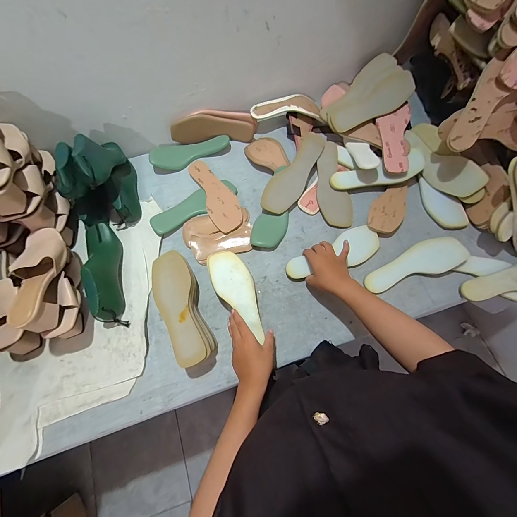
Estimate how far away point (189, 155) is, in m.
0.719
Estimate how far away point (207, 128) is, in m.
0.718
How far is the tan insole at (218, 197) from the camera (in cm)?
68.7
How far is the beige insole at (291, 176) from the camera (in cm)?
66.9
